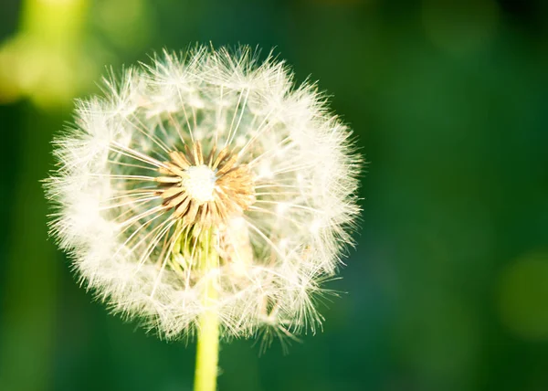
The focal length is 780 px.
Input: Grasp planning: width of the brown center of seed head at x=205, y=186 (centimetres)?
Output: 1.4 centimetres
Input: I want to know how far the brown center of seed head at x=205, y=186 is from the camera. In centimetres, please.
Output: 10.6 centimetres
